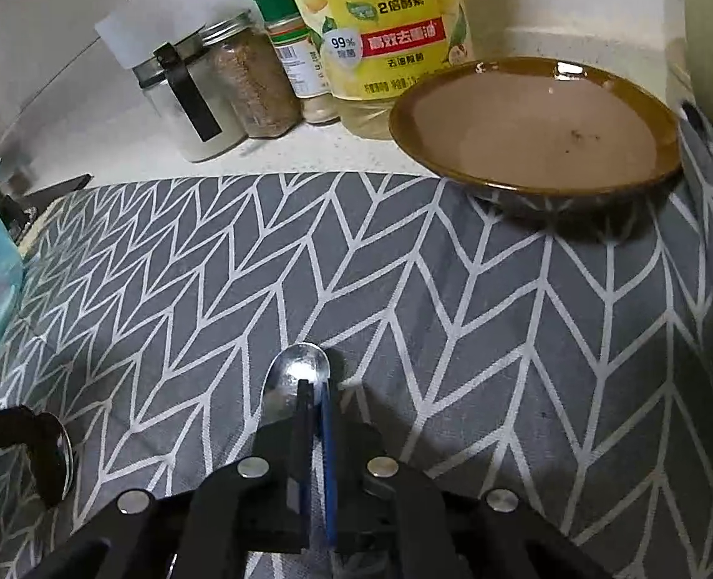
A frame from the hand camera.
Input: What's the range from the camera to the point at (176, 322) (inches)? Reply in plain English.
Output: From the lens, the point at (176, 322) is about 6.9 inches away.
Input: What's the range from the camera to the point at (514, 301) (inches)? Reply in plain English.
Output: From the lens, the point at (514, 301) is about 5.2 inches away.
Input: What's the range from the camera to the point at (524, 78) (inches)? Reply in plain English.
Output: From the lens, the point at (524, 78) is about 7.1 inches away.
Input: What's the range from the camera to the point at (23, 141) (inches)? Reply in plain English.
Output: From the lens, the point at (23, 141) is about 20.9 inches away.
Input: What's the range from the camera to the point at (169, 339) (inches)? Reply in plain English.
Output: From the lens, the point at (169, 339) is about 6.7 inches away.
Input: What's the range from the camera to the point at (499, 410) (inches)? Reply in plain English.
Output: From the lens, the point at (499, 410) is about 4.4 inches away.
